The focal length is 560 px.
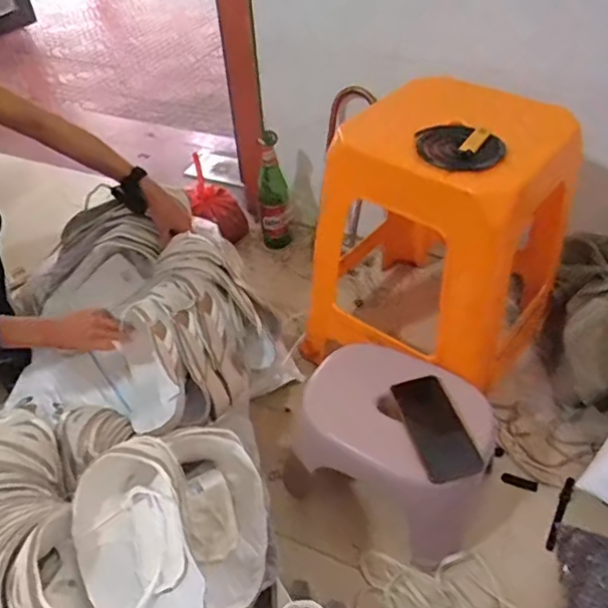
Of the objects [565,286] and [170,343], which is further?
[565,286]

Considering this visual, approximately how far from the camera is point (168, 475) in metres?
0.622

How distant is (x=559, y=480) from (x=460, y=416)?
0.294m

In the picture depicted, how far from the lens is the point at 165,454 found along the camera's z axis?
669 mm

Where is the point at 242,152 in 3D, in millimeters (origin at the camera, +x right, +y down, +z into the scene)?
(-161, -396, 1466)

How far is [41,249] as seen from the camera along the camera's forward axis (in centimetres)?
168.9

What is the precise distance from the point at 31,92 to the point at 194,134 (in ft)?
3.332

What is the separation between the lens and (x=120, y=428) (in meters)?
0.863

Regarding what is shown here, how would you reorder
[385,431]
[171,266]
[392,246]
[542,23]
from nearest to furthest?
1. [385,431]
2. [171,266]
3. [542,23]
4. [392,246]

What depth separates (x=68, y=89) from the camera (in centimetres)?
236.9

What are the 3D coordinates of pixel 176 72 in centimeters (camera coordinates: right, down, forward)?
(-54.5, -98.6, 239.6)

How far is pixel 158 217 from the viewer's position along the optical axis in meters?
1.070

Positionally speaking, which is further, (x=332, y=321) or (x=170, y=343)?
(x=332, y=321)

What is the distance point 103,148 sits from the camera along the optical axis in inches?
39.54

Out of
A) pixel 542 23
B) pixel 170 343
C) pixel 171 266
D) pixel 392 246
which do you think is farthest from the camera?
pixel 392 246

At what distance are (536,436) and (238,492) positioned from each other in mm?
568

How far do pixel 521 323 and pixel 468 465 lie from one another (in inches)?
15.44

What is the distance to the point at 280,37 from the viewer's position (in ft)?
3.882

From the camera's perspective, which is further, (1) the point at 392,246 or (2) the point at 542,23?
(1) the point at 392,246

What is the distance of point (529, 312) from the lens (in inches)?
41.85

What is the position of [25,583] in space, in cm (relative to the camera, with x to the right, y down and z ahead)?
(-29.7, 29.8, 59.9)

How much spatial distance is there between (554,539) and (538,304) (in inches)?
16.47

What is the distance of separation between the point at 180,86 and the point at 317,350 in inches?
62.35
